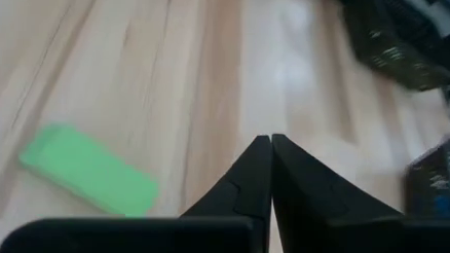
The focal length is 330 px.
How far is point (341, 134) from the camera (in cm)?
29.8
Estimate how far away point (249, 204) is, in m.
0.062
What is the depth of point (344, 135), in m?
0.300
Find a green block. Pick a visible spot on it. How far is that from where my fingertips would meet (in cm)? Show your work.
Where the fingertips would meet: at (273, 147), depth ≈ 11.0 cm
Green block: at (63, 154), depth ≈ 14.8 cm
Forward = object depth - fingertip depth = 14.8 - 11.0 = 3.8 cm
Right of the fingertips ≈ -9.0 cm
Down from the fingertips ≈ 1.0 cm
Straight-line distance = √(forward² + right² + down²) = √(3.8² + (-9.0)² + 1.0²) = 9.8 cm
